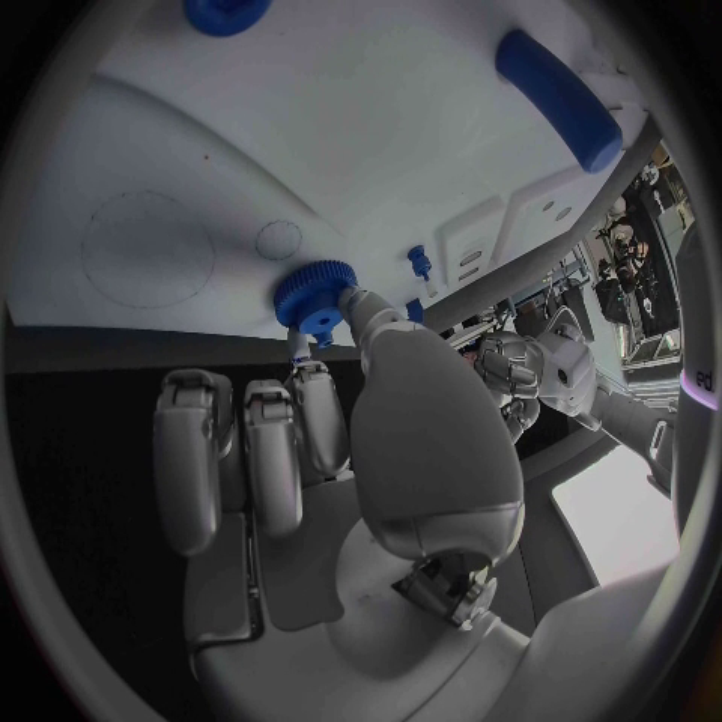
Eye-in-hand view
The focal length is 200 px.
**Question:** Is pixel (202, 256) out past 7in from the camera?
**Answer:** no

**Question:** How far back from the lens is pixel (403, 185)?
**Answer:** Roughly 3.0in.

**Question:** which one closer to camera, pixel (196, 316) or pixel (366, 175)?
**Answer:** Pixel (366, 175) is closest.

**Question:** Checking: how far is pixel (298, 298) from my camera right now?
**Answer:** I'd say 4.8in.

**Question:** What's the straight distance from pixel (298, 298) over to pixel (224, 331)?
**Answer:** About 2.6in.

